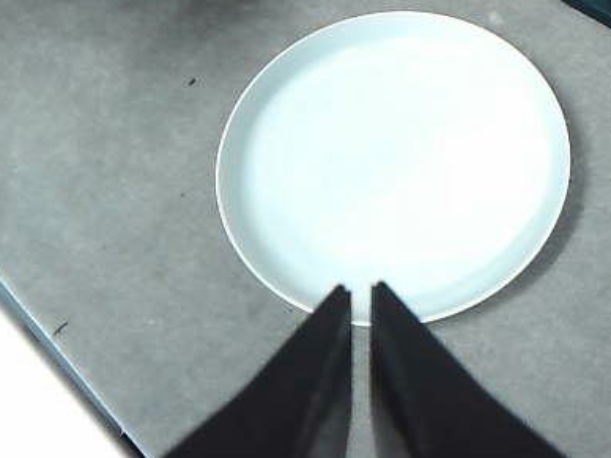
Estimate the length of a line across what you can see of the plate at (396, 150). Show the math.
Physical span ≈ 18.5 cm
Edges: (215, 176), (569, 158)
Span in pixels = √((569 − 215)² + (176 − 158)²) = 354 px
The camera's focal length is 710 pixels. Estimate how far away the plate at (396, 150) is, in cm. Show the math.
Depth = focal length × physical span ÷ span in pixels = 710 × 18.5 ÷ 354 = 37.1 cm
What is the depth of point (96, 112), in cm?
43.8
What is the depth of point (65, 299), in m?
0.378
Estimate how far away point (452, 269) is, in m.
0.351
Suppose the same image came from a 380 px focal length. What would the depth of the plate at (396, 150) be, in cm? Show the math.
Depth = focal length × physical span ÷ span in pixels = 380 × 18.5 ÷ 354 = 19.9 cm
